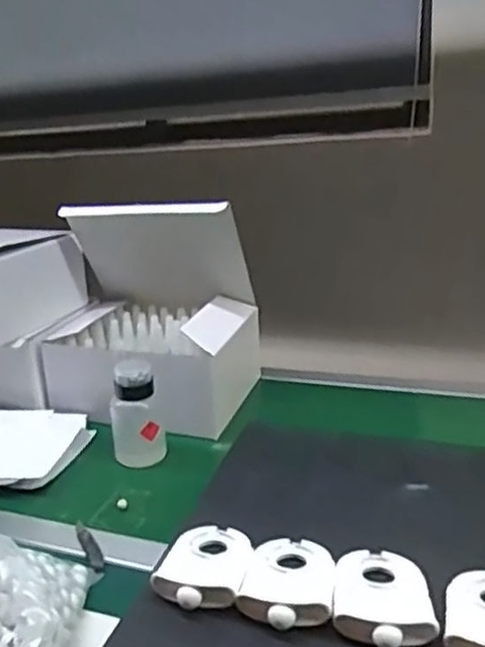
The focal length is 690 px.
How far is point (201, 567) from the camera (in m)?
0.47
